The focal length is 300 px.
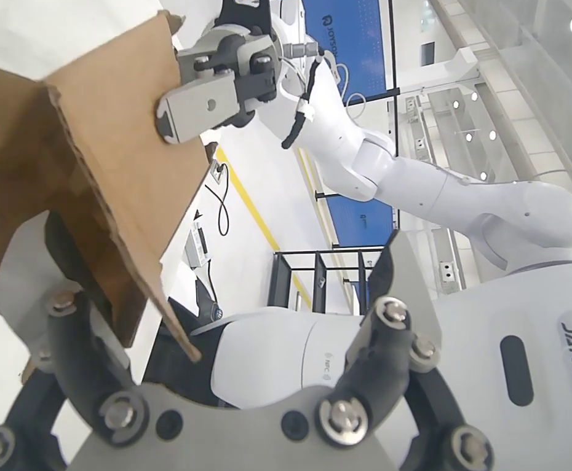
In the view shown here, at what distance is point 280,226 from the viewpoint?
289.8cm

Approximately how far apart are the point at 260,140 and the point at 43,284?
2.642 meters

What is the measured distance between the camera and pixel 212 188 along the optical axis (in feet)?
5.767

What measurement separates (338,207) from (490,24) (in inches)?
155.58

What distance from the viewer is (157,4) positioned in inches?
17.72

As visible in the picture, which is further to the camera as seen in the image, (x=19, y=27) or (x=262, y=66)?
(x=19, y=27)

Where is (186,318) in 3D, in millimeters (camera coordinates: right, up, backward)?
(-307, -258, -887)

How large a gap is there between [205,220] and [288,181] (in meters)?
1.751

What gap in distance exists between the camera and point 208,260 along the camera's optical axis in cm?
154.7

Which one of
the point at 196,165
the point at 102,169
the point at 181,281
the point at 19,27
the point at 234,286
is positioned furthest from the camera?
the point at 234,286

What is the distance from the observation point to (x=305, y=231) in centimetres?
379.6

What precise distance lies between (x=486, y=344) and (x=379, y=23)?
2.927 m

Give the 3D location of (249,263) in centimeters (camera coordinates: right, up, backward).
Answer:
(-27.3, -20.6, -220.0)

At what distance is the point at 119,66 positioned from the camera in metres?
0.090

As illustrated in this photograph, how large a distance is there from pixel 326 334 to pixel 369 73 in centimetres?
301.2

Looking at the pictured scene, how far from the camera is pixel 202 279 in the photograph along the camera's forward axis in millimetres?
1612

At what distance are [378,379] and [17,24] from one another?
41.5 cm

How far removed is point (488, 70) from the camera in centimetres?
497.3

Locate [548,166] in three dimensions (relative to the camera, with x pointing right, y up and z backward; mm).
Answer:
(3841, 1015, -4637)

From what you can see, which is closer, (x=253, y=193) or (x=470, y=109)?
(x=253, y=193)

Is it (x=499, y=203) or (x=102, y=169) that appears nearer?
(x=102, y=169)

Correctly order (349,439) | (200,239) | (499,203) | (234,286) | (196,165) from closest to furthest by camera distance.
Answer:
(349,439)
(196,165)
(499,203)
(200,239)
(234,286)

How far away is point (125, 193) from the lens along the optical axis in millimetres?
97
